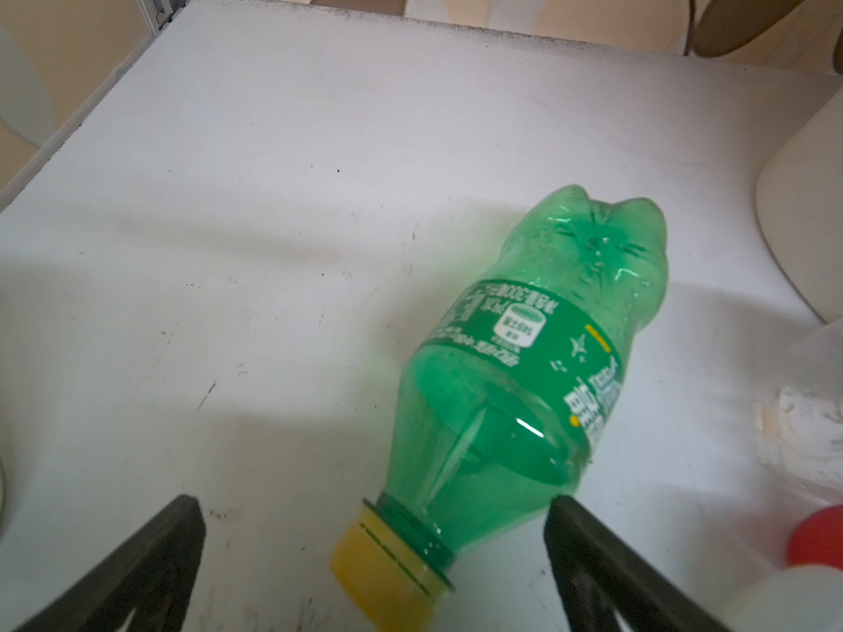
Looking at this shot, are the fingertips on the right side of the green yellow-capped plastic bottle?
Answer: no
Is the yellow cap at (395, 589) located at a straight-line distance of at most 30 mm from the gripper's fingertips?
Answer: yes
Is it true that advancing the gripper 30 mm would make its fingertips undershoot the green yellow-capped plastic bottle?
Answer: no
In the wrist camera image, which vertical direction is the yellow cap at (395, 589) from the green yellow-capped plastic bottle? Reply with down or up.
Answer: down
